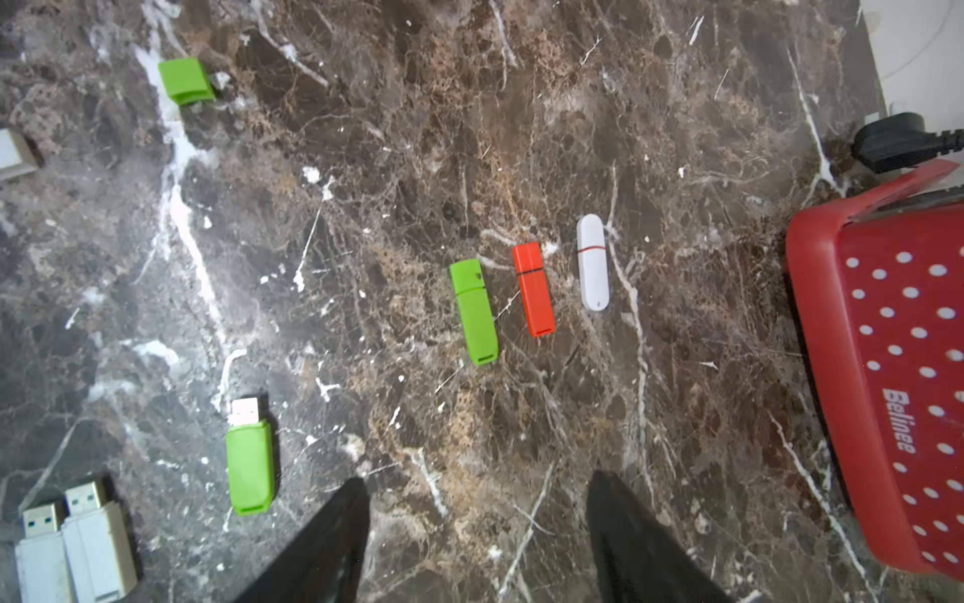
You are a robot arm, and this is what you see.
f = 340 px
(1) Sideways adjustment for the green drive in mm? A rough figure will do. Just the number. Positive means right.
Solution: -120
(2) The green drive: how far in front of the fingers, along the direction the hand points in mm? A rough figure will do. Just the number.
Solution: 55
